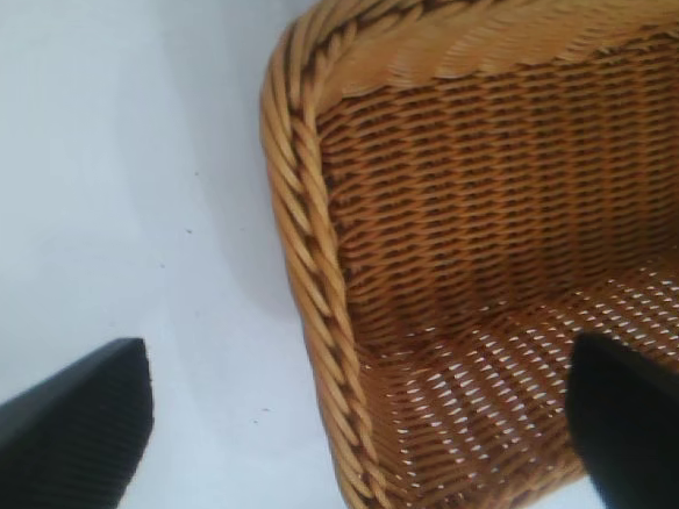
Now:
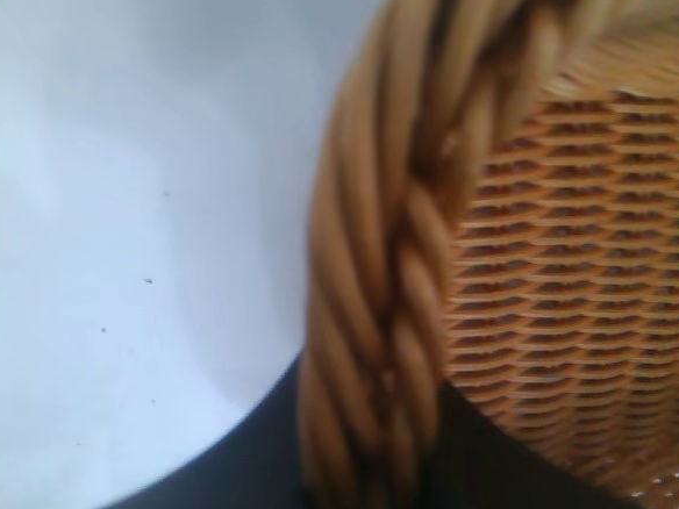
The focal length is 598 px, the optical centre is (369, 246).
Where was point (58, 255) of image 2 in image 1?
[134, 215]
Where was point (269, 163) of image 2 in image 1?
[260, 147]
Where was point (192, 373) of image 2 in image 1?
[222, 292]
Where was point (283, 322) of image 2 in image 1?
[278, 253]
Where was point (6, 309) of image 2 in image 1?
[103, 253]
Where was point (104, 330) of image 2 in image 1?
[164, 265]
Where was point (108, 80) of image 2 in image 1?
[160, 102]
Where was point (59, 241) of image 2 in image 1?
[134, 206]
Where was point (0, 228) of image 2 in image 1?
[98, 200]
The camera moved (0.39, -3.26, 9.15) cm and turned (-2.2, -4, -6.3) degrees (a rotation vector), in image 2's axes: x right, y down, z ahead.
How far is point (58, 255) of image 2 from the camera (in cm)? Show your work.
Same point in image 1: (134, 215)
Lens distortion: small
Without the rotation = (134, 215) rotated by (2.2, 4, 6.3) degrees = (186, 170)
Parallax in x = 186 - 58 = 128 px
Pixels from centre = 186 - 369 = -183 px
Depth = (focal length × move right - pixels from centre × move ahead) / parallax = (598 × 0.39 - (-183) × 9.15) / 128 = (233.22 - (-1674.45)) / 128 = 1907.67 / 128 = 14.9 cm
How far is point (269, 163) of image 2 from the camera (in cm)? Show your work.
Same point in image 1: (260, 147)
Lens distortion: small
Without the rotation = (260, 147) rotated by (2.2, 4, 6.3) degrees = (315, 115)
Parallax in y = 115 - 163 = -48 px
Pixels from centre = 115 - 246 = -131 px
Depth = (focal length × move down - pixels from centre × move ahead) / parallax = (598 × (-3.26) - (-131) × 9.15) / (-48) = (-1949.48 - (-1198.65)) / (-48) = -750.83 / (-48) = 15.6 cm
